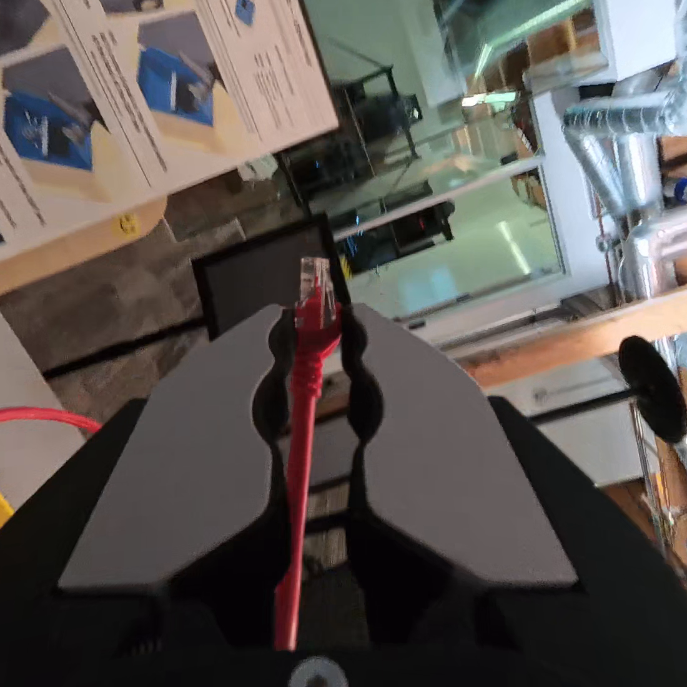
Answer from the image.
[request] Check which of the point at [160, 626] and the point at [84, 156] is farther from the camera.
[reply] The point at [84, 156]
[request] The point at [160, 626] is how far from the point at [227, 118]?
[reply] About 50 centimeters
[request] What distance separates the point at [450, 232] from the camera?
[reply] About 471 centimeters
[request] Say which is nearer to the lens: the point at [575, 140] or the point at [227, 118].
[reply] The point at [227, 118]
[request] Tell me: the point at [192, 586] or the point at [89, 266], which is nearer the camera?
[reply] The point at [192, 586]
[request] If you measured straight from the point at [192, 586] to the point at [575, 140] with a ruler, what would you get?
[reply] About 377 centimeters
[request] So how far is the point at [84, 156] from the point at [450, 232]?
[reply] About 452 centimeters
